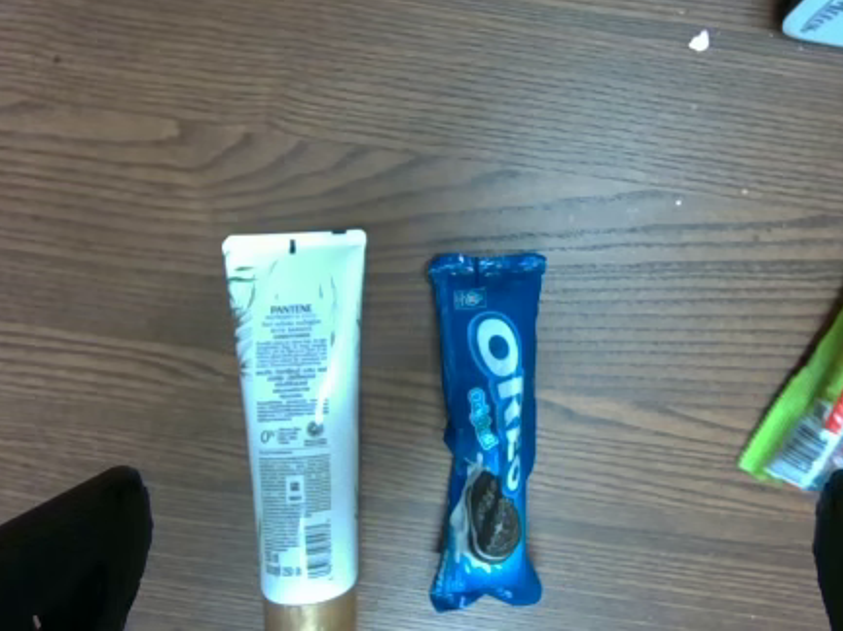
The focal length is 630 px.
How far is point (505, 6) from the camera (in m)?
0.346
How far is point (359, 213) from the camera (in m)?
0.350
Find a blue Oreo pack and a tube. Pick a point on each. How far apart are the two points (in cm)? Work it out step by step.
Blue Oreo pack: pixel (485, 289), depth ≈ 32.8 cm
Tube: pixel (296, 271), depth ≈ 33.8 cm
Difference across the image ≈ 10.1 cm
Depth difference = 33.8 − 32.8 = 1.0 cm
Distance = √(difference across the image² + depth difference²) = √(10.1² + 1.0²) = 10.1 cm
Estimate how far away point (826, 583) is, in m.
0.086
